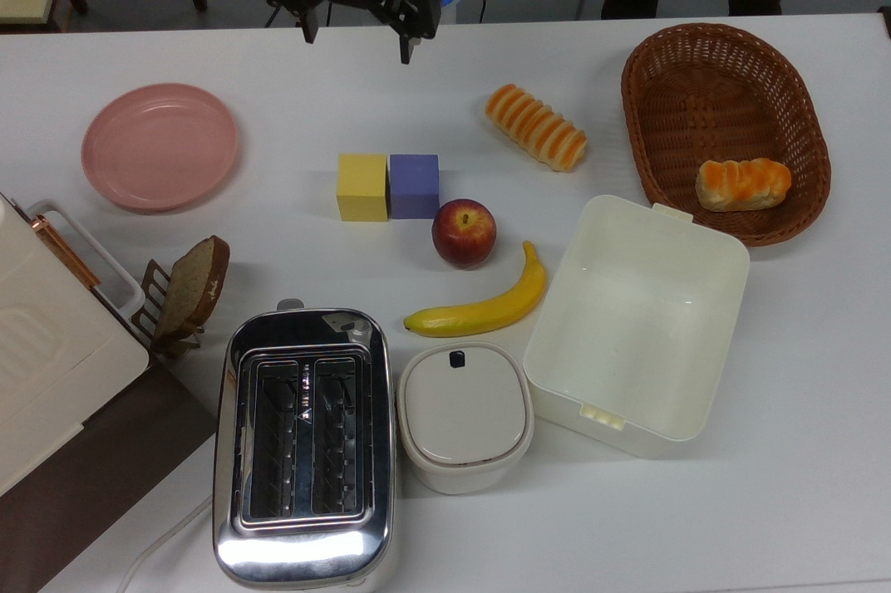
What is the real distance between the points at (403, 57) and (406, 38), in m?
0.03
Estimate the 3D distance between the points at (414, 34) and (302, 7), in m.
0.10
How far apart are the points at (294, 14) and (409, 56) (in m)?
0.11
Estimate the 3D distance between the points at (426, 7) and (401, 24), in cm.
3.5
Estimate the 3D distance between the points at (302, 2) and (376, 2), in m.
0.07
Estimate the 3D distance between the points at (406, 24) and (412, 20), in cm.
0.8
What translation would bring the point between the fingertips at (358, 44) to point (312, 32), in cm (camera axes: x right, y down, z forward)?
-4.3, -0.9, -0.5
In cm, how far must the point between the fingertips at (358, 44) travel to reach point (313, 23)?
4.5
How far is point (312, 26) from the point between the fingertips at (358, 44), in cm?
4.5
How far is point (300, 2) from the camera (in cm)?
64.2
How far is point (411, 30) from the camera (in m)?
0.65
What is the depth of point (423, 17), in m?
0.62
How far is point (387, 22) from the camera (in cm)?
63.0
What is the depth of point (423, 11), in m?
0.62
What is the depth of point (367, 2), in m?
0.61
